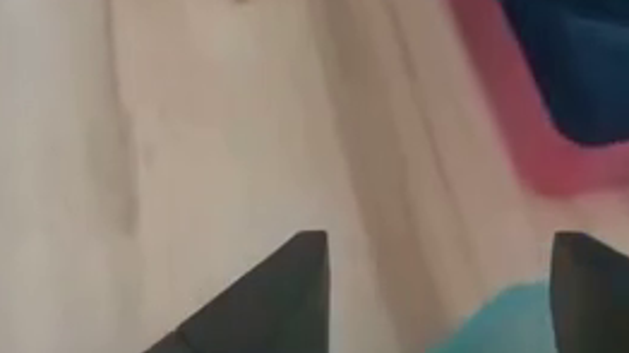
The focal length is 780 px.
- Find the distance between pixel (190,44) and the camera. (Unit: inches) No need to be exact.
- Looks like 18 in.
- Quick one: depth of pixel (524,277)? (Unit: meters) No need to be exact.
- Approximately 0.39 m.
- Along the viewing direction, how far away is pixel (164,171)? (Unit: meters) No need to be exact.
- 0.41 m from the camera.
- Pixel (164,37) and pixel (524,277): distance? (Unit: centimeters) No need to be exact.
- roughly 24 cm
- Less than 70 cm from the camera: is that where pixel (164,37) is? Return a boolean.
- True
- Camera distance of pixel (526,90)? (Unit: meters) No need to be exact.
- It's about 0.38 m away.
